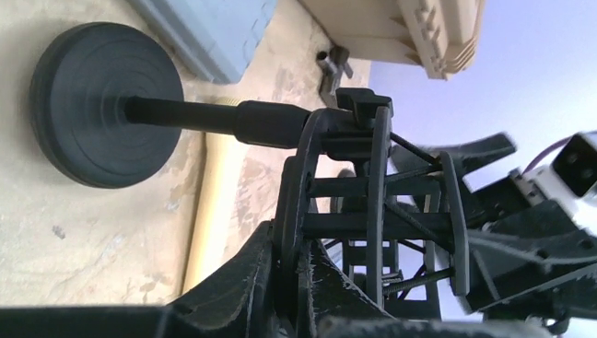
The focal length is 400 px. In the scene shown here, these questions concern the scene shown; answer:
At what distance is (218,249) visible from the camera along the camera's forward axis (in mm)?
406

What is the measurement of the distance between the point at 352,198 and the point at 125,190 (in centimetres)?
23.6

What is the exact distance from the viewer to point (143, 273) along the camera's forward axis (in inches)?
14.30

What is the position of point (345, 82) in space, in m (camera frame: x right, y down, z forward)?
(0.086, -0.159, 0.721)

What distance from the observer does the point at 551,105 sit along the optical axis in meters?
0.725

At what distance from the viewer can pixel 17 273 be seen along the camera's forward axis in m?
0.264

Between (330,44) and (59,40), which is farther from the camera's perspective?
(330,44)

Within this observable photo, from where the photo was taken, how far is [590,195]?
30.1 centimetres

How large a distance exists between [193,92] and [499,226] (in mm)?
293

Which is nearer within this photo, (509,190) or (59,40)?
(59,40)

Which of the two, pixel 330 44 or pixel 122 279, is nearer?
pixel 122 279

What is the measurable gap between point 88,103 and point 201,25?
10.5cm

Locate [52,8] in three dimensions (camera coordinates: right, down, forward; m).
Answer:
(-0.156, -0.102, 0.253)

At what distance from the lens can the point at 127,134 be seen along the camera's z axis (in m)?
0.276

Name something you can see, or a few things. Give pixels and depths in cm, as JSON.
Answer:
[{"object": "microphone", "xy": [111, 107], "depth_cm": 26.4}]

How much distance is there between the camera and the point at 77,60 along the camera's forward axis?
0.243 metres

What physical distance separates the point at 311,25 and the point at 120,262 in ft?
1.324

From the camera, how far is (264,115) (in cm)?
21.9
